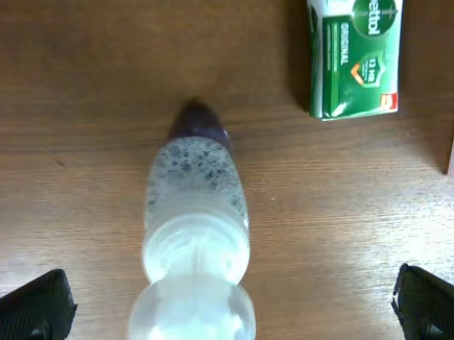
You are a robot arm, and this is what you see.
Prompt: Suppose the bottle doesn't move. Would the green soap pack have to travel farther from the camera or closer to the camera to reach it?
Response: closer

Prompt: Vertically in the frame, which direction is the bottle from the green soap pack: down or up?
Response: down

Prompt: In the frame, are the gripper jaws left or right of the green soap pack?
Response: left

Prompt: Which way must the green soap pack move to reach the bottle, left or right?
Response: left

